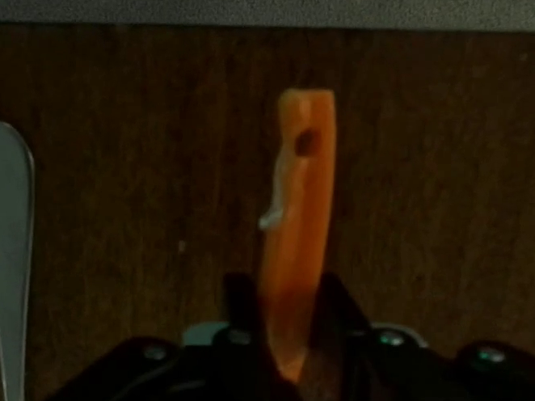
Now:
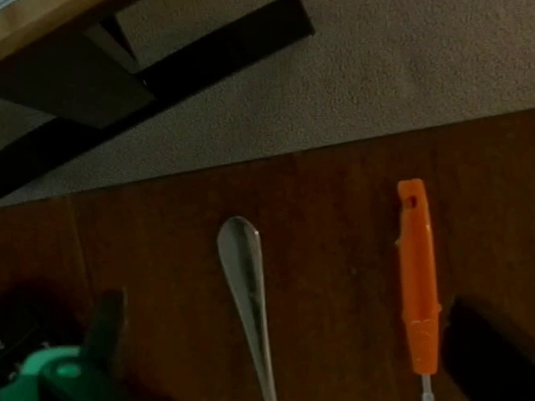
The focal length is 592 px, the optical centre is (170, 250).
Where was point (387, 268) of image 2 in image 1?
[234, 252]
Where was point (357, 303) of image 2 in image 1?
[178, 297]
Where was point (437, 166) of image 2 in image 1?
[349, 99]
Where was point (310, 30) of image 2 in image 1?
out of view
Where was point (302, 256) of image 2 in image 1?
[103, 208]
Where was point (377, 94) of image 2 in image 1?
out of view
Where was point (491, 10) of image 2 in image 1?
out of view
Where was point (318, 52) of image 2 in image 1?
out of view
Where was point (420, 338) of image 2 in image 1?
hidden
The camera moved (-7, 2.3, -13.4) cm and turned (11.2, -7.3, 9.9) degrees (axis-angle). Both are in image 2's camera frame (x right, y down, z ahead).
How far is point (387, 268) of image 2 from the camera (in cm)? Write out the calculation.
In image 1: (234, 252)
Lens distortion: small
Without the rotation = (234, 252) rotated by (-11.2, 7.3, -9.9) degrees = (323, 352)
Parallax in y = 352 - 268 = 84 px
Pixels from centre = 352 - 250 = 102 px
Depth = (focal length * move down - pixels from centre * move ahead) / parallax = (592 * 2.3 - 102 * (-13.4)) / 84 = (1361.6 - (-1366.8)) / 84 = 2728.4 / 84 = 32.5 cm
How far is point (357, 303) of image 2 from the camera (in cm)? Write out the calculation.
In image 1: (178, 297)
Lens distortion: small
Without the rotation = (178, 297) rotated by (-11.2, 7.3, -9.9) degrees = (274, 409)
Parallax in y = 409 - 303 = 106 px
Pixels from centre = 409 - 250 = 159 px
Depth = (focal length * move down - pixels from centre * move ahead) / parallax = (592 * 2.3 - 159 * (-13.4)) / 106 = (1361.6 - (-2130.6)) / 106 = 3492.2 / 106 = 32.9 cm
